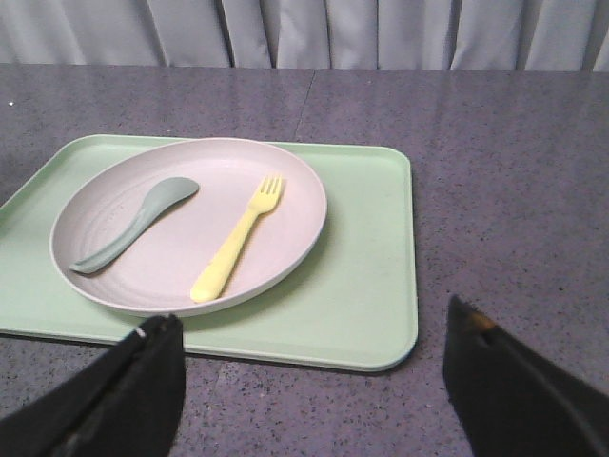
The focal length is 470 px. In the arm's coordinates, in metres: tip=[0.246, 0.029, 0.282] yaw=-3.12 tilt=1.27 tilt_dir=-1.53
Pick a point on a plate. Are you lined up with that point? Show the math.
Plate: pixel (148, 281)
Going straight down, the gripper lands: below the picture
Error right in the picture ~ -0.137 m
Error up in the picture ~ 0.187 m
Picture right, in the arm's axes = (cos(yaw), sin(yaw)) = (cos(-3.12), sin(-3.12)) = (-1.000, -0.022)
Picture up, in the arm's axes = (-sin(yaw), cos(yaw)) = (0.022, -1.000)
Move = error right * picture right + error up * picture up = -0.137 * (-1.000, -0.022) + 0.187 * (0.022, -1.000) = (0.141, -0.184) m
Target = tip + move = (0.246, 0.029) + (0.141, -0.184) = (0.387, -0.155) m
Distance to move = sqrt(0.141**2 + (-0.184)**2) = 0.232 m
Lined up (within 0.02 m)? 0.232 >= 0.02, so no
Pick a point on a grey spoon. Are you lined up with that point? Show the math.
Grey spoon: pixel (169, 190)
Going straight down, the gripper lands: below the picture
Error right in the picture ~ -0.138 m
Error up in the picture ~ 0.283 m
Picture right, in the arm's axes = (cos(yaw), sin(yaw)) = (cos(-3.12), sin(-3.12)) = (-1.000, -0.022)
Picture up, in the arm's axes = (-sin(yaw), cos(yaw)) = (0.022, -1.000)
Move = error right * picture right + error up * picture up = -0.138 * (-1.000, -0.022) + 0.283 * (0.022, -1.000) = (0.144, -0.280) m
Target = tip + move = (0.246, 0.029) + (0.144, -0.280) = (0.390, -0.251) m
Distance to move = sqrt(0.144**2 + (-0.280)**2) = 0.315 m
Lined up (within 0.02 m)? 0.315 >= 0.02, so no
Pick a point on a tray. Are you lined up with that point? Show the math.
Tray: pixel (341, 313)
Going straight down, the gripper lands: below the picture
Error right in the picture ~ 0.010 m
Error up in the picture ~ 0.150 m
Picture right, in the arm's axes = (cos(yaw), sin(yaw)) = (cos(-3.12), sin(-3.12)) = (-1.000, -0.022)
Picture up, in the arm's axes = (-sin(yaw), cos(yaw)) = (0.022, -1.000)
Move = error right * picture right + error up * picture up = 0.010 * (-1.000, -0.022) + 0.150 * (0.022, -1.000) = (-0.007, -0.150) m
Target = tip + move = (0.246, 0.029) + (-0.007, -0.150) = (0.239, -0.121) m
Distance to move = sqrt((-0.007)**2 + (-0.150)**2) = 0.150 m
Lined up (within 0.02 m)? 0.150 >= 0.02, so no
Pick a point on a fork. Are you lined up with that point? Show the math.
Fork: pixel (207, 286)
Going straight down, the gripper lands: below the picture
Error right in the picture ~ -0.086 m
Error up in the picture ~ 0.170 m
Picture right, in the arm's axes = (cos(yaw), sin(yaw)) = (cos(-3.12), sin(-3.12)) = (-1.000, -0.022)
Picture up, in the arm's axes = (-sin(yaw), cos(yaw)) = (0.022, -1.000)
Move = error right * picture right + error up * picture up = -0.086 * (-1.000, -0.022) + 0.170 * (0.022, -1.000) = (0.090, -0.168) m
Target = tip + move = (0.246, 0.029) + (0.090, -0.168) = (0.336, -0.139) m
Distance to move = sqrt(0.090**2 + (-0.168)**2) = 0.191 m
Lined up (within 0.02 m)? 0.191 >= 0.02, so no
